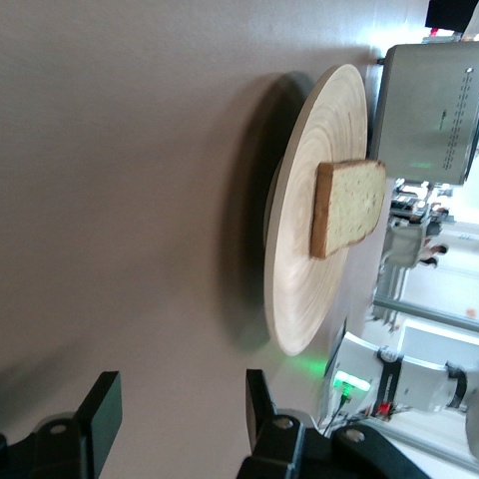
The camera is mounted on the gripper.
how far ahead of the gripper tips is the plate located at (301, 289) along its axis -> 263 mm
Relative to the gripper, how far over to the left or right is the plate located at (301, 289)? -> Right: 113 mm
